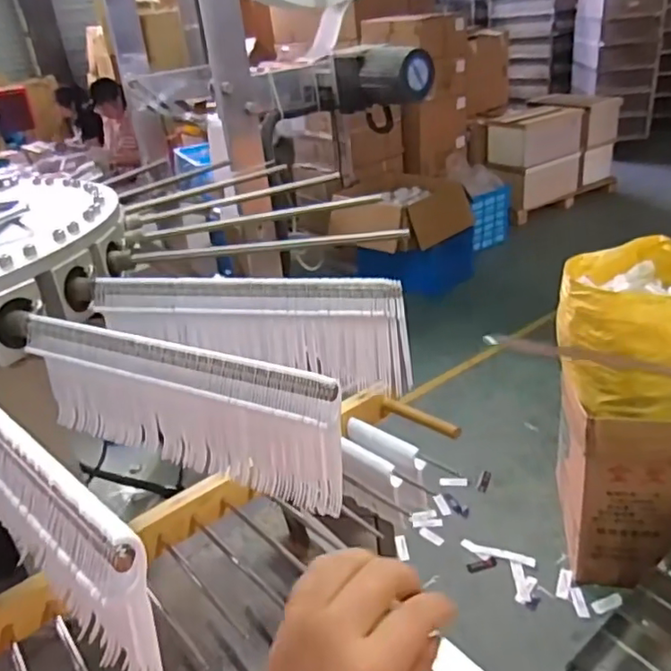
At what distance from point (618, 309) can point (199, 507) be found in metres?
1.114

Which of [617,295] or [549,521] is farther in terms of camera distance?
[549,521]

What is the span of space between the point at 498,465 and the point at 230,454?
74.95 inches

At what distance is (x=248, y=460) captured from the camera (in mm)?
316

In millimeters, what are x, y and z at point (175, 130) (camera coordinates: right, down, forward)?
(-296, -379, 1090)

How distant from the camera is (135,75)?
3.224ft

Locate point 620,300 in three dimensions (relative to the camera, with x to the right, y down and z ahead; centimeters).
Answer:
(61.9, -7.7, 129.7)

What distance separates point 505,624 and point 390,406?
1338mm

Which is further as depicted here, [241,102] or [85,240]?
[241,102]

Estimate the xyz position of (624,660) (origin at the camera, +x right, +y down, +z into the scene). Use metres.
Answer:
(0.563, 0.631, 1.192)

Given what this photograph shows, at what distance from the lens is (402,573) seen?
323 mm

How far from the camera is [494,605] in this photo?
1.681 m

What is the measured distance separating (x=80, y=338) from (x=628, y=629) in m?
1.291

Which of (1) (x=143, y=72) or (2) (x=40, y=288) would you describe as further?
(1) (x=143, y=72)

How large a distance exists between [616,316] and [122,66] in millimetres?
1105

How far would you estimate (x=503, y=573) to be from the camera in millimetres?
1721

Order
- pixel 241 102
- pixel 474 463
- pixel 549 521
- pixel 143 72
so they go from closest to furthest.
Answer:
pixel 241 102, pixel 143 72, pixel 549 521, pixel 474 463

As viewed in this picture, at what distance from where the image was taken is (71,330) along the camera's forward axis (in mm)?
344

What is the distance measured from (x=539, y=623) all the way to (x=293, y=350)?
153.9cm

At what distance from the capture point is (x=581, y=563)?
1.618 m

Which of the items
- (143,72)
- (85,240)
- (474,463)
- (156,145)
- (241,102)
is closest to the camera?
(85,240)

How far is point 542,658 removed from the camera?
1.581m

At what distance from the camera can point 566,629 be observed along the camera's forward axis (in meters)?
1.585
